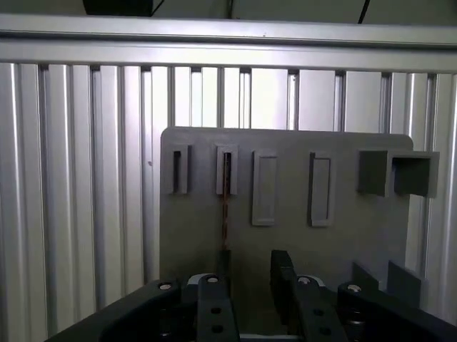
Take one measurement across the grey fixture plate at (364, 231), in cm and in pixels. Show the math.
Actual span ~ 20.4 cm
Edges: (161, 228), (406, 235)
Span in pixels = sqrt((406 - 161)**2 + (235 - 228)**2) = 245 px
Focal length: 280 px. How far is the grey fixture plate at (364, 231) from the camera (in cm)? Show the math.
Distance = focal length * actual span / span in pixels = 280 * 20.4 / 245 = 23.3 cm
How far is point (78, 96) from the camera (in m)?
0.222
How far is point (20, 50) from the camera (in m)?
0.216
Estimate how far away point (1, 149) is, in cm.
22.1
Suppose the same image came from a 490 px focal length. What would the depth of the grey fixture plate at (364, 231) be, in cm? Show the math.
Distance = focal length * actual span / span in pixels = 490 * 20.4 / 245 = 40.8 cm
